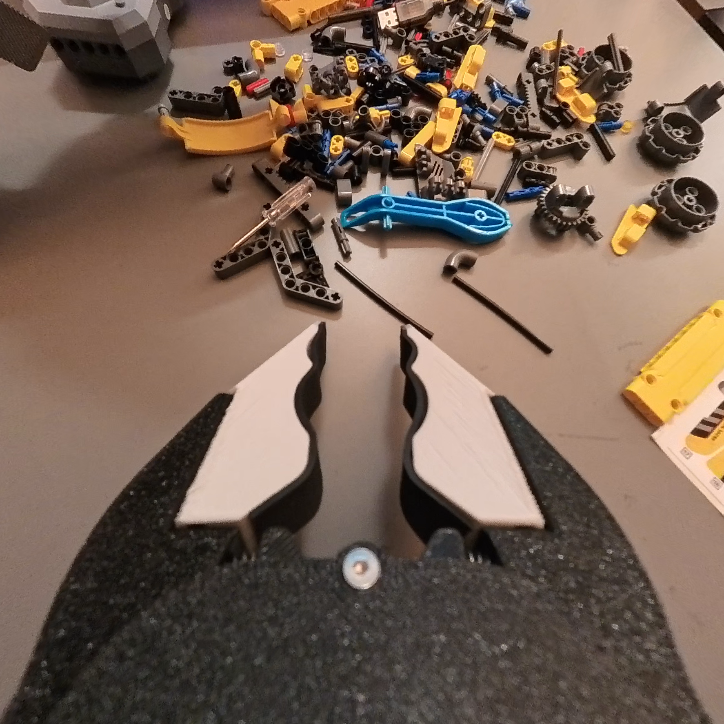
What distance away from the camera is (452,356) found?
170 millimetres

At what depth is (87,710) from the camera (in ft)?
0.132

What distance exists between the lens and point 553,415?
0.536ft

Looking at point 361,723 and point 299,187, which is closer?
point 361,723

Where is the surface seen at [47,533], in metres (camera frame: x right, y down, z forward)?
(-0.125, 0.068, 0.135)

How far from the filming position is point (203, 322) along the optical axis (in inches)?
6.53

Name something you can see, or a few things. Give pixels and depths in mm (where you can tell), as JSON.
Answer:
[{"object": "grey block assembly", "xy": [99, 22], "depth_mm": 177}, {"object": "grey table", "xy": [104, 349], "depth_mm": 159}, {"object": "small clear-handled screwdriver", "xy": [273, 213]}, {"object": "thin black rod", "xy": [383, 300], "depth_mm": 173}]

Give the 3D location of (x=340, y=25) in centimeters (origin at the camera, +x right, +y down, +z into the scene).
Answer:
(-1.5, -24.8, 24.1)

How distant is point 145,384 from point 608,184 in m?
0.298

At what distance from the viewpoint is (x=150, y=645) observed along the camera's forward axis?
4.5 cm

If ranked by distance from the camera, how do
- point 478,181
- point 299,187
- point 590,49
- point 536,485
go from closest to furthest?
point 536,485, point 299,187, point 478,181, point 590,49

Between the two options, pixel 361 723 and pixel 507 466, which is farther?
pixel 507 466

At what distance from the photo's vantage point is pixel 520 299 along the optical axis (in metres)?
0.182

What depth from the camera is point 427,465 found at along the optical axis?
0.240 feet

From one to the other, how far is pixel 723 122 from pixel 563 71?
5.07 inches

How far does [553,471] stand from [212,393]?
0.140m

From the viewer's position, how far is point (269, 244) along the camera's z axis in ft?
0.565

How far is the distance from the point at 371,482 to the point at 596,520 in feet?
0.323
